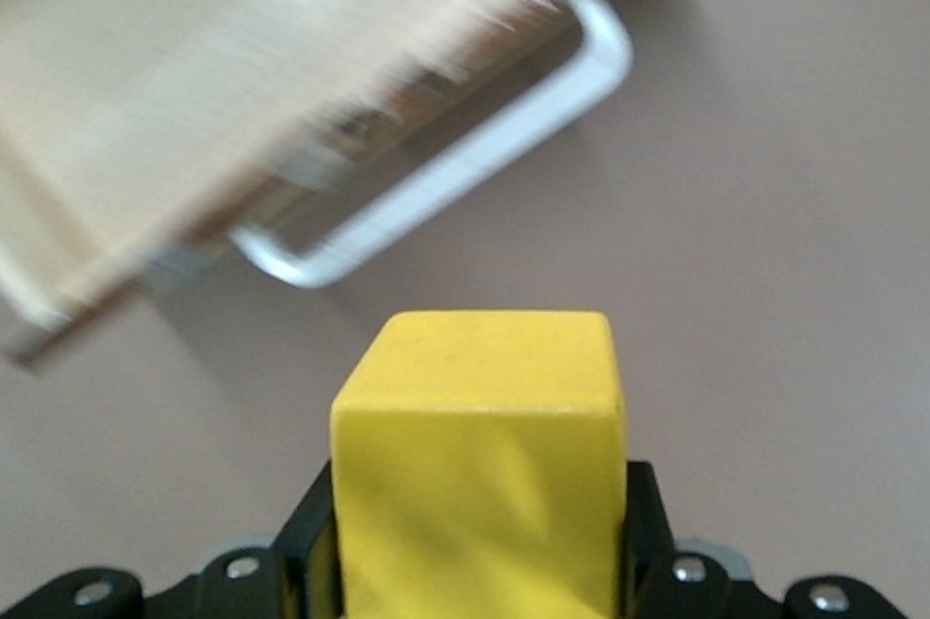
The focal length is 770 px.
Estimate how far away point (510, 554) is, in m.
0.129
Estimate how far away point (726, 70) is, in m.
0.428
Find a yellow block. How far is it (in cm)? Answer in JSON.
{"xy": [480, 459], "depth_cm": 12.7}
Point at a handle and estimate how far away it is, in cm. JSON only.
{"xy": [599, 66], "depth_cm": 29.0}
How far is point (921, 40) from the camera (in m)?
0.423
